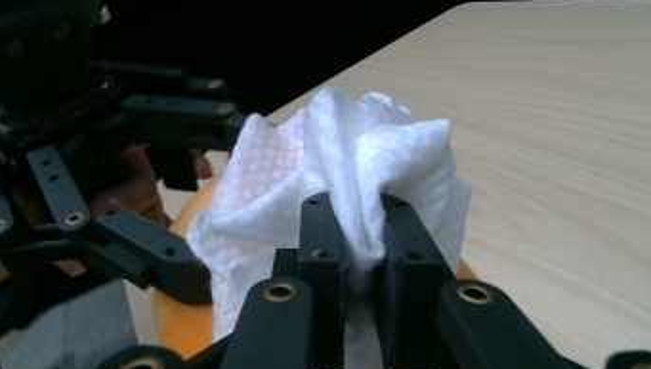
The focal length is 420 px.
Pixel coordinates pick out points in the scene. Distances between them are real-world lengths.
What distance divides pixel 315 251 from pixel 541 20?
53.3 centimetres

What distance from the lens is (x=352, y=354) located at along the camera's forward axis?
0.307 ft

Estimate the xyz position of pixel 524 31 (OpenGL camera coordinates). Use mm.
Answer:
(228, 176, -488)

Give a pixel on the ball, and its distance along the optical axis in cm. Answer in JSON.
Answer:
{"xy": [193, 333], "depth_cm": 11.8}

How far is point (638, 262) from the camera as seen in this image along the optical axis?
216 millimetres

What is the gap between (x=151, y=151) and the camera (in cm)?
19.4

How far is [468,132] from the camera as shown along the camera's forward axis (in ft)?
1.185

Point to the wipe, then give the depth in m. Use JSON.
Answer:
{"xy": [356, 171], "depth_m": 0.096}

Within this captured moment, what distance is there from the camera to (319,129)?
10.1 cm

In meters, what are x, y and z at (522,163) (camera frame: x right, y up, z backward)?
(0.143, 0.015, -0.307)

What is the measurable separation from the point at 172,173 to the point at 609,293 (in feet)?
0.732

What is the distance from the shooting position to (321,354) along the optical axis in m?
0.076

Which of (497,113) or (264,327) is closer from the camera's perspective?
(264,327)

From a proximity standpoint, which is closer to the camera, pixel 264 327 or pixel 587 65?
pixel 264 327

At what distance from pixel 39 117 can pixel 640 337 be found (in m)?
0.269

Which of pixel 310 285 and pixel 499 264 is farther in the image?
pixel 499 264

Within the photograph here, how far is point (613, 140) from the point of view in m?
0.294

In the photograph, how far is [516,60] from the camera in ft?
1.438

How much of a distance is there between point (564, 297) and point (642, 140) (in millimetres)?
144
